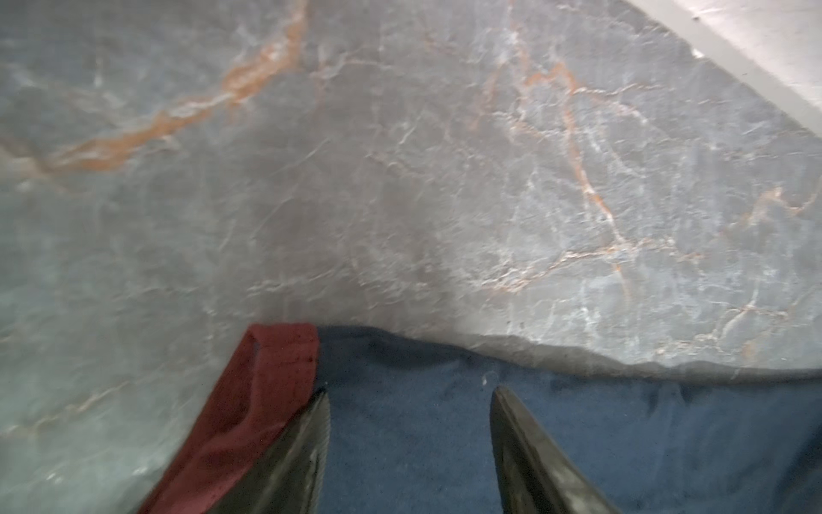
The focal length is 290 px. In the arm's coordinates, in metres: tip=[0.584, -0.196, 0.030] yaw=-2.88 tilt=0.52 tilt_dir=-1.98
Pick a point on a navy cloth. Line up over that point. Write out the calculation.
Navy cloth: pixel (674, 446)
Spot straight below the gripper: (396, 395)
Offset right in the image ≈ 0.161 m
Offset up in the image ≈ -0.057 m
Image right, in the arm's axes = (cos(yaw), sin(yaw)) = (cos(-2.88), sin(-2.88)) = (-0.966, -0.259)
Image up, in the arm's axes = (-sin(yaw), cos(yaw)) = (0.259, -0.966)
Move = offset right · image right + offset up · image up = 0.161 · (-0.966, -0.259) + (-0.057) · (0.259, -0.966) = (-0.170, 0.013) m
Target = tip + move = (0.584, -0.196) + (-0.170, 0.013) = (0.414, -0.183) m
Length of the move = √((-0.170)² + 0.013²) = 0.170 m
Lined up before the move (within 0.02 m)? 0.170 ≥ 0.02, so no
